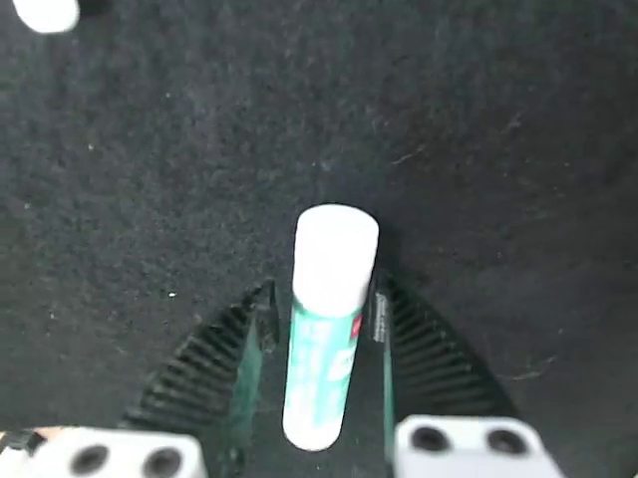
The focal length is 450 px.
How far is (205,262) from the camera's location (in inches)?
5.45

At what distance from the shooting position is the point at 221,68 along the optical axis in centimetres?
10.6

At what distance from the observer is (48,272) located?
0.148 meters

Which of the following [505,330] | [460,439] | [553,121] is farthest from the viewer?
[505,330]

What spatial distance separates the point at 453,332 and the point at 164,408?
64 millimetres

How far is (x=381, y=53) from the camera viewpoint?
100 mm

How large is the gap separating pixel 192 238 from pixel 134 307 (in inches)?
1.52

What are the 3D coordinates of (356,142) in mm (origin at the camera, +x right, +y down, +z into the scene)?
(10, -23, 112)

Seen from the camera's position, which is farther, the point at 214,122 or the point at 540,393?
the point at 540,393

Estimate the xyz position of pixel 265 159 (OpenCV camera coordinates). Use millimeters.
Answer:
(-13, -19, 117)

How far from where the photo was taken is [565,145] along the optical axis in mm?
106

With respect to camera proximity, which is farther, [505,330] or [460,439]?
[505,330]

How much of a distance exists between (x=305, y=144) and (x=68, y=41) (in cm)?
6.1

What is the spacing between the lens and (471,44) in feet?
0.318

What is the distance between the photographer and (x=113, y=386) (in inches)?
6.99

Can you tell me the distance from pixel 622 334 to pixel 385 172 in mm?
88

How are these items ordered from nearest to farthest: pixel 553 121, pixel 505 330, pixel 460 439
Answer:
pixel 460 439 < pixel 553 121 < pixel 505 330

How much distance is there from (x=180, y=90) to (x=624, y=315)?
136 mm

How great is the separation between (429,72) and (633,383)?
122 millimetres

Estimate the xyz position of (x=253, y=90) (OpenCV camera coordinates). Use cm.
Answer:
(-1.4, -3.4, 10.8)

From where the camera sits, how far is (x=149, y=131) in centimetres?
11.7

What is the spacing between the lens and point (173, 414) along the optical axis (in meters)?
0.087

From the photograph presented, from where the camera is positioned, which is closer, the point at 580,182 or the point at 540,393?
the point at 580,182
